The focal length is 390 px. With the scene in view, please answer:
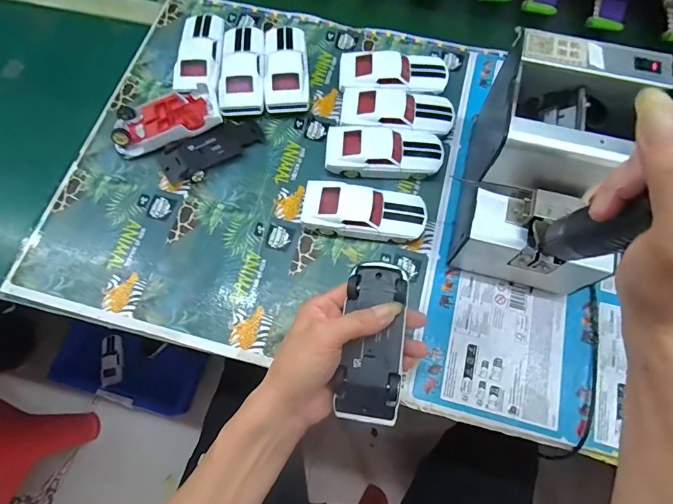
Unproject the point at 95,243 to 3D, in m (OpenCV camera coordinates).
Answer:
(-0.265, -0.009, 0.433)

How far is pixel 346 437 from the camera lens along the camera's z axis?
1.036m

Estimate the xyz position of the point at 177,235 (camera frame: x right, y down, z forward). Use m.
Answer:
(-0.176, -0.019, 0.433)

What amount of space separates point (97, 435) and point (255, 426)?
1023mm

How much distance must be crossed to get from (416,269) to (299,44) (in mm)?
318

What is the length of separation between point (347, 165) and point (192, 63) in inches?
9.16

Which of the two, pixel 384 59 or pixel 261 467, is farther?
pixel 384 59

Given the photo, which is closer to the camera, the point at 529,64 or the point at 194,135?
the point at 529,64

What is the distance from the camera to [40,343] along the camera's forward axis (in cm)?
110.1

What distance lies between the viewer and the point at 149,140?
45.0 cm

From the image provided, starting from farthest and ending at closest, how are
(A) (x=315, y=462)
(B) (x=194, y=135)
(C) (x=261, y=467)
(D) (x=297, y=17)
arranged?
(A) (x=315, y=462), (D) (x=297, y=17), (B) (x=194, y=135), (C) (x=261, y=467)

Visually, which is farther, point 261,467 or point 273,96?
point 273,96

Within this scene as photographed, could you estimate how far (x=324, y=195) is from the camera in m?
0.413

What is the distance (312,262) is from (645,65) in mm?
339

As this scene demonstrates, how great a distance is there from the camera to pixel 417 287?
41.0cm

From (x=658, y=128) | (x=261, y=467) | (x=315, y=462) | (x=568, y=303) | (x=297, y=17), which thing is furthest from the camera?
(x=315, y=462)

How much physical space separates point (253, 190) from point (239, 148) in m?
0.057

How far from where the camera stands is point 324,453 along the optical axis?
1.032 m

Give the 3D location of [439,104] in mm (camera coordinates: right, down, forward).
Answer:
(120, -172, 459)

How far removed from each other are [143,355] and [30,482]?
0.402 m

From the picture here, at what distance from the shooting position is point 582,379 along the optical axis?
373mm

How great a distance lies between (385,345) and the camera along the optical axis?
32.0 centimetres

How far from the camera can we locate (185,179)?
0.445 m
